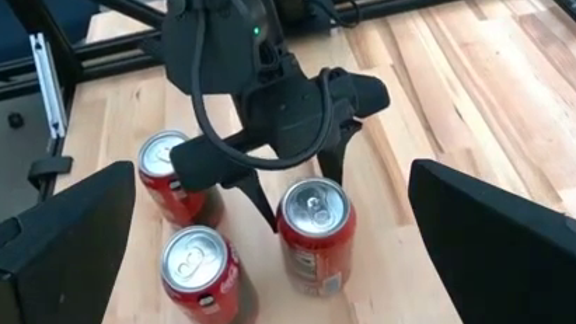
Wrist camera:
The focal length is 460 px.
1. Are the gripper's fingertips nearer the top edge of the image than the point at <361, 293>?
Yes
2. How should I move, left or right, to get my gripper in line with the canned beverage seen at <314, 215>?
Right
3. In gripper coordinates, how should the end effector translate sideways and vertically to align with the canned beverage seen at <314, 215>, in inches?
1.8in right / 5.3in down
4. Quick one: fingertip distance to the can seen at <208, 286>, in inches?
Around 10.5in
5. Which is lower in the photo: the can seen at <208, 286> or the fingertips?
The can seen at <208, 286>
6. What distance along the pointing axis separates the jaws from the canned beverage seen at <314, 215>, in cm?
Around 17.6cm
